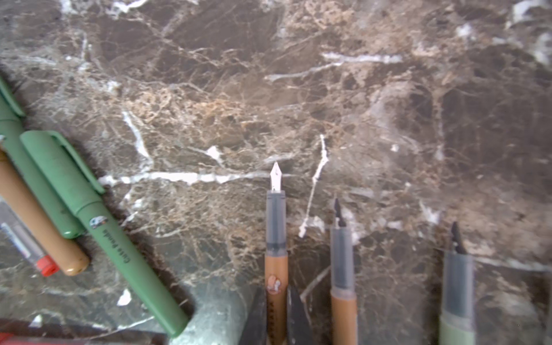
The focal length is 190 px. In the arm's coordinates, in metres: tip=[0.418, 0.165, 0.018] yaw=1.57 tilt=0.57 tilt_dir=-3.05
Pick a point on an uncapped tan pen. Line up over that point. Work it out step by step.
Uncapped tan pen: at (276, 238)
Going straight down, the gripper lands at: (283, 284)
Gap right in the image ≈ -0.004 m
Gap up in the image ≈ 0.021 m
Image right, in the arm's axes = (cos(yaw), sin(yaw)) = (cos(1.57), sin(1.57)) = (0.001, 1.000)
Image up, in the arm's axes = (-sin(yaw), cos(yaw)) = (-1.000, 0.001)
Move = gap right · image right + gap up · image up = -0.004 · (0.001, 1.000) + 0.021 · (-1.000, 0.001) = (-0.021, -0.004) m
New position = tip + move = (0.418, 0.165) + (-0.021, -0.004) = (0.397, 0.161) m
Distance to move = √((-0.021)² + (-0.004)²) = 0.021 m
Lined up before moving (within 0.02 m)? 0.021 ≥ 0.02, so no
